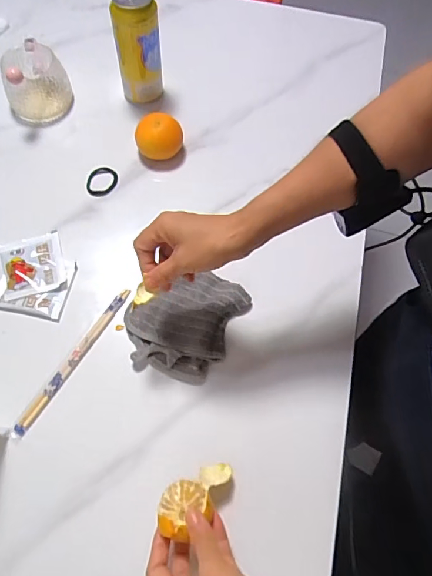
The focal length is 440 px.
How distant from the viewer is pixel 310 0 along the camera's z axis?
2293mm

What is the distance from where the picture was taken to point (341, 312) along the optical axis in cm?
55.7

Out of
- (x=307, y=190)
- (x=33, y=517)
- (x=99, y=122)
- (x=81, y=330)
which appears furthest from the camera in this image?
(x=99, y=122)

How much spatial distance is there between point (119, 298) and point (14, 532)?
0.26m

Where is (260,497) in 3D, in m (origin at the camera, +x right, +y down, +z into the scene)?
(0.045, 0.212, 0.482)

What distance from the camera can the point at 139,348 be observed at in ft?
1.71

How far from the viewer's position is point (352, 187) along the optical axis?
364 millimetres

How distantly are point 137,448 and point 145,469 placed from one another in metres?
0.02

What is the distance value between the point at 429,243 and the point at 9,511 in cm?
47.1

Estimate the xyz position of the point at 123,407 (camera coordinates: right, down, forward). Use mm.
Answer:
(-104, 131, 509)

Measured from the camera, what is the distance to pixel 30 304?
1.773 ft

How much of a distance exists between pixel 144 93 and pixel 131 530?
0.58 meters

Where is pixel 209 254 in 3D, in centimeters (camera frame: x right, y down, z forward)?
(-0.6, -3.0, 38.9)

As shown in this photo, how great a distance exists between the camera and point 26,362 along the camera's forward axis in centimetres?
52.0

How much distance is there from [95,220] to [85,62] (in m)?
0.32

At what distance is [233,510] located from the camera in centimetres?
47.2

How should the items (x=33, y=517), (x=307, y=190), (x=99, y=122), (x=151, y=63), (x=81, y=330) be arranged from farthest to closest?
1. (x=99, y=122)
2. (x=151, y=63)
3. (x=81, y=330)
4. (x=33, y=517)
5. (x=307, y=190)

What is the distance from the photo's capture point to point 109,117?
2.289 ft

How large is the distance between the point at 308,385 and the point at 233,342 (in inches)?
3.86

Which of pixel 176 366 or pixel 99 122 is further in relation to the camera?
pixel 99 122

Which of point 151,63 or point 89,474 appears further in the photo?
point 151,63

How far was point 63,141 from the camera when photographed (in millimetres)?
662

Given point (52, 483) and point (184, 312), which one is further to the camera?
point (184, 312)
